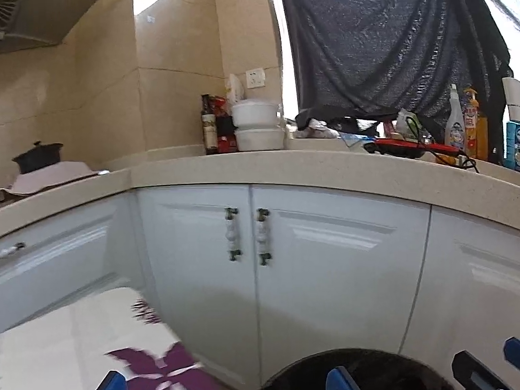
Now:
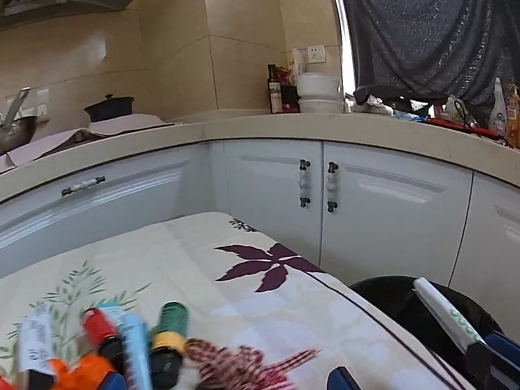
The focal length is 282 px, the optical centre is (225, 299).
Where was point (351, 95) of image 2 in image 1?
[292, 120]
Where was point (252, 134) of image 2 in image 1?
[176, 181]
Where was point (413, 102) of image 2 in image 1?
[360, 121]
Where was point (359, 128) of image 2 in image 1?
[290, 167]
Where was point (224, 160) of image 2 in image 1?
[152, 209]
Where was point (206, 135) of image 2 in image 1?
[132, 183]
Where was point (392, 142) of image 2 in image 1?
[330, 180]
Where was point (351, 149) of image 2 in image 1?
[284, 191]
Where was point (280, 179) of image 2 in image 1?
[208, 230]
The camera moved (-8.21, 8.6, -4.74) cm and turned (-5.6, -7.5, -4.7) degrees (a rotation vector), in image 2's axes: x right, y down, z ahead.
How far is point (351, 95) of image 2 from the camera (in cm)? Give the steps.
In image 1: (292, 120)
Lens distortion: too large to triangulate
Depth ≈ 79.9 cm
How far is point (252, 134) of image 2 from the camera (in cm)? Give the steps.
In image 1: (176, 181)
Lens distortion: too large to triangulate
Depth ≈ 64.3 cm
